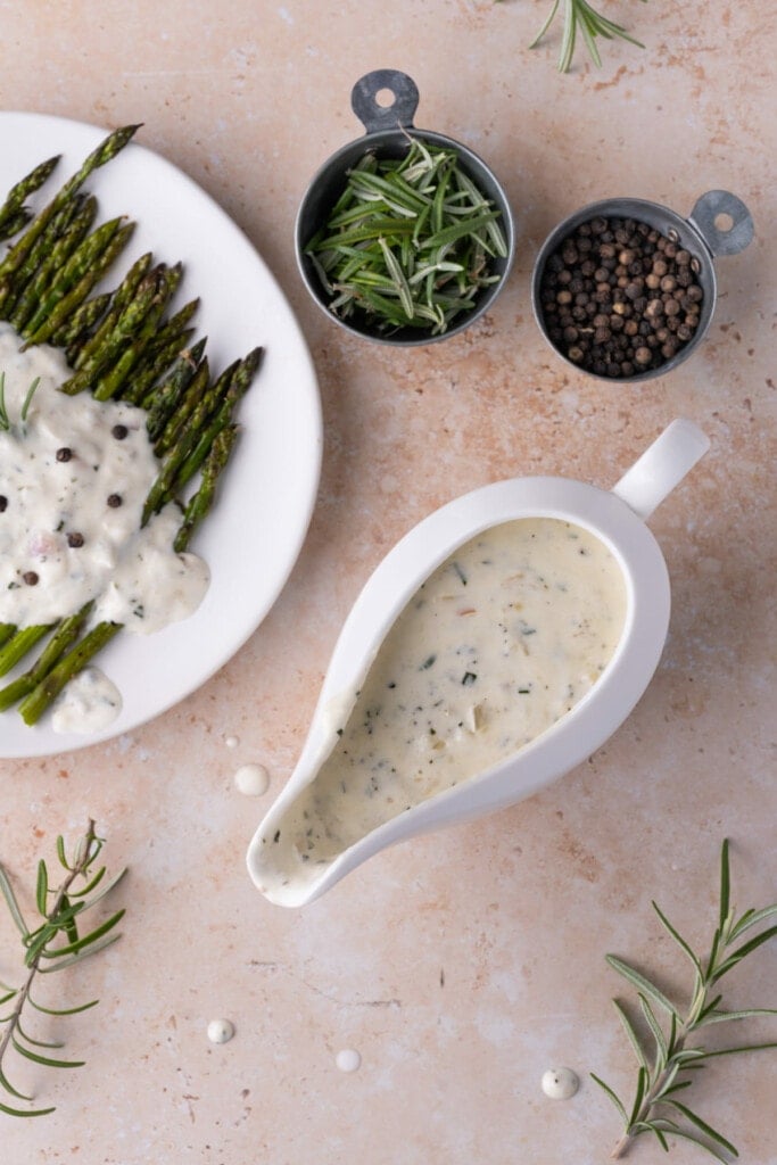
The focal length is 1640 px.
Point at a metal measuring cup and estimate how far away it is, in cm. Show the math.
Pixel: (393, 146)
Opposite edges: (370, 74), (421, 344)
Size in the image = √((421 - 370)² + (344 - 74)²) = 275 px
Actual size ≈ 9.4 cm
Distance from the camera = focal length · actual size / size in the image = 1640 · 9.4 / 275 = 56.1 cm
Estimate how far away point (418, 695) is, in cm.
52.5
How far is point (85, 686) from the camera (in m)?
0.585
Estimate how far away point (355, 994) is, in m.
0.599
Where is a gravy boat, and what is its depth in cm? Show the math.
Pixel: (565, 730)
Opposite edges: (264, 894), (701, 434)
Size in the image = √((701 - 264)² + (894 - 434)²) = 634 px
Actual size ≈ 19.6 cm
Distance from the camera = focal length · actual size / size in the image = 1640 · 19.6 / 634 = 50.7 cm
